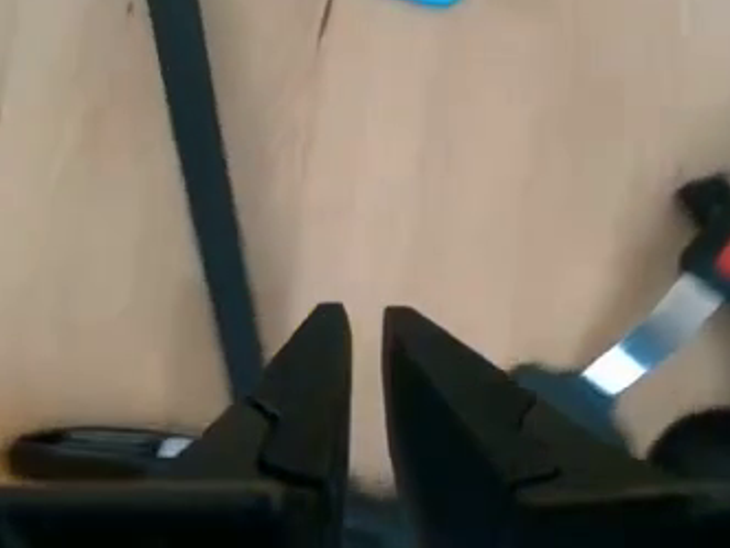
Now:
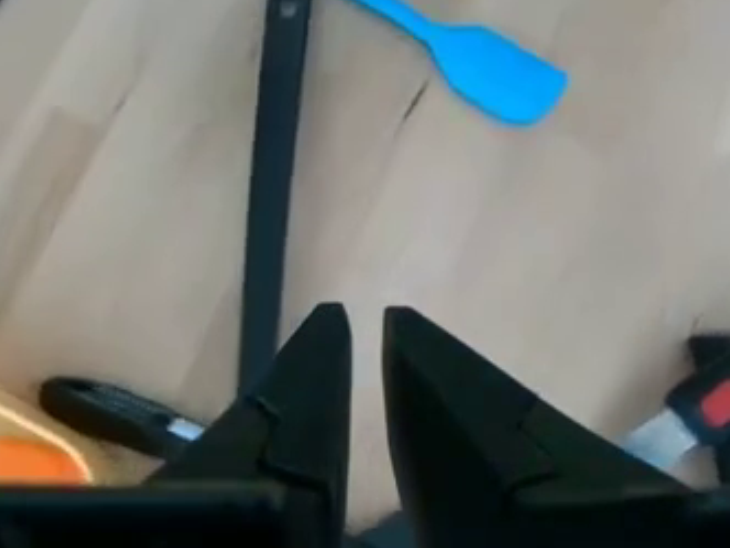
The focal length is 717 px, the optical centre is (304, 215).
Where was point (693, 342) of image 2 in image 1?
[684, 193]
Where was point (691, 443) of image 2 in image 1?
[713, 306]
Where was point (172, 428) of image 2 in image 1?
[163, 452]
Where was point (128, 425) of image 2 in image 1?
[114, 464]
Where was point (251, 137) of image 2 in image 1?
[158, 105]
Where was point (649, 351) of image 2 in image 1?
[643, 214]
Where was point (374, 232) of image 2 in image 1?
[325, 172]
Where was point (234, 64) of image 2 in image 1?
[112, 28]
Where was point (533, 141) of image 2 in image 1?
[466, 25]
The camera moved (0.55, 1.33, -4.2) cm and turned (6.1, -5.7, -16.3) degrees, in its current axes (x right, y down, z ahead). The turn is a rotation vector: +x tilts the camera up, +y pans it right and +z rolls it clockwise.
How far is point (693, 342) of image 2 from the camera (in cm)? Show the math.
In image 1: (684, 193)
Lens distortion: small
With the camera's turn undone = (684, 193) rotated by (-6.1, 5.7, 16.3) degrees = (764, 396)
Parallax in x = 764 - 693 = 71 px
Pixels from centre = 764 - 304 = 460 px
Depth = (focal length * move right - pixels from centre * move ahead) / parallax = (717 * 0.55 - 460 * (-4.2)) / 71 = (394.35 - (-1932)) / 71 = 2326.35 / 71 = 32.8 cm
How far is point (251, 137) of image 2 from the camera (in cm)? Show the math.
In image 1: (158, 105)
Lens distortion: small
With the camera's turn undone = (158, 105) rotated by (-6.1, 5.7, 16.3) degrees = (257, 157)
Parallax in y = 157 - 137 = 20 px
Pixels from centre = 157 - 215 = -58 px
Depth = (focal length * move down - pixels from centre * move ahead) / parallax = (717 * 1.33 - (-58) * (-4.2)) / 20 = (953.61 - 243.6) / 20 = 710.01 / 20 = 35.5 cm
